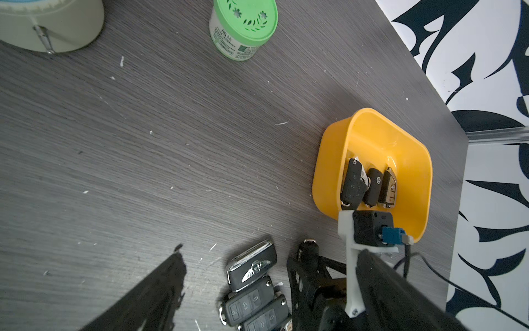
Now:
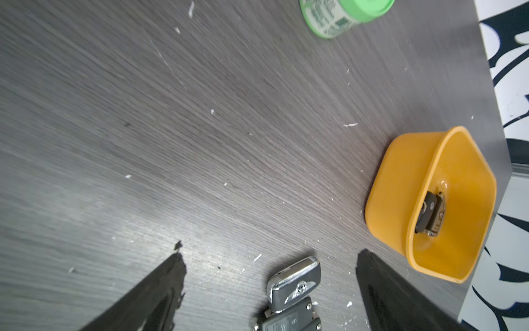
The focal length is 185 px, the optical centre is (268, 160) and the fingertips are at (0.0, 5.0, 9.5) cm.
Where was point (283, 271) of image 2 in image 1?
[239, 256]
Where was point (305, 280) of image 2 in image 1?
[259, 259]
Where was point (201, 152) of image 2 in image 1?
[146, 165]
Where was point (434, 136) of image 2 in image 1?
[347, 120]
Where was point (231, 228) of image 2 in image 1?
[183, 224]
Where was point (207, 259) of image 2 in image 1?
[165, 252]
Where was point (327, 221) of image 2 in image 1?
[277, 208]
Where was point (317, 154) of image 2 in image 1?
[254, 152]
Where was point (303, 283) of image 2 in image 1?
[257, 262]
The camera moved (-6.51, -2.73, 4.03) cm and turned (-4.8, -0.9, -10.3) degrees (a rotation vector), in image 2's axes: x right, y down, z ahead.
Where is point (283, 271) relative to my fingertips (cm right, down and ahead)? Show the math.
Match in image 1: (239, 256)
Lens distortion: small
Without the rotation = (239, 256) rotated by (4.8, 0.9, 10.3) degrees = (228, 231)
Disparity in x = 228 − 283 = -55 px
Pixels from centre = 228 − 268 = -40 px
Depth = (focal length × move right − pixels from centre × move ahead) ÷ disparity = (185 × (-6.51) − (-40) × 4.03) ÷ (-55) = (-1204.35 − (-161.2)) ÷ (-55) = -1043.15 ÷ (-55) = 19.0 cm
Right of the camera ≈ 1.5 cm
Down from the camera ≈ 10.8 cm
Offset = (right, down, depth) − fingertips = (1.5, 10.8, 19.0) − (0.0, 5.0, 9.5) = (1.5, 5.8, 9.5) cm
Would the fingertips close on that exact spot? no
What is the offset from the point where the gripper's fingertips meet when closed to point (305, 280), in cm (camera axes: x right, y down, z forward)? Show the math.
Match in image 1: (259, 259)
Lens distortion: small
Without the rotation = (259, 259) rotated by (4.8, 0.9, 10.3) degrees = (247, 237)
Disparity in x = 247 − 305 = -58 px
Pixels from centre = 247 − 268 = -21 px
Depth = (focal length × move right − pixels from centre × move ahead) ÷ disparity = (185 × (-6.51) − (-21) × 4.03) ÷ (-58) = (-1204.35 − (-84.63)) ÷ (-58) = -1119.72 ÷ (-58) = 19.3 cm
Right of the camera ≈ 3.8 cm
Down from the camera ≈ 11.7 cm
Offset = (right, down, depth) − fingertips = (3.8, 11.7, 19.3) − (0.0, 5.0, 9.5) = (3.8, 6.7, 9.8) cm
Would the fingertips close on that exact spot? no
